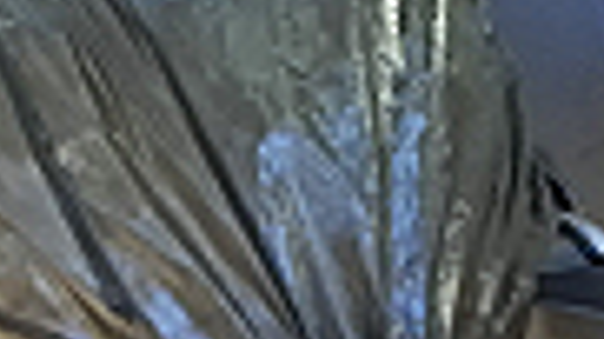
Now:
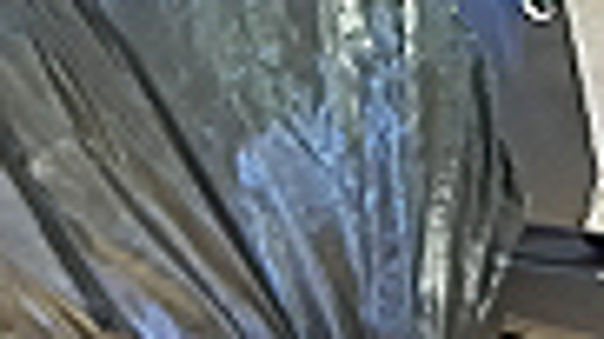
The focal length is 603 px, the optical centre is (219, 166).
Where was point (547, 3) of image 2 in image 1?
out of view
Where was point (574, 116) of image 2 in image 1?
out of view
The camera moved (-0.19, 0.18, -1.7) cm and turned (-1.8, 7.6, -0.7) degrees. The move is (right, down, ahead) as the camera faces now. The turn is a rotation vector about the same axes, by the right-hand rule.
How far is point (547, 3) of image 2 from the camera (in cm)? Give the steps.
Match in image 1: out of view, so can't triangulate
Depth ~ 60.6 cm
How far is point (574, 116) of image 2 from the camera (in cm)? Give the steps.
Match in image 1: out of view, so can't triangulate
Depth ~ 62.6 cm
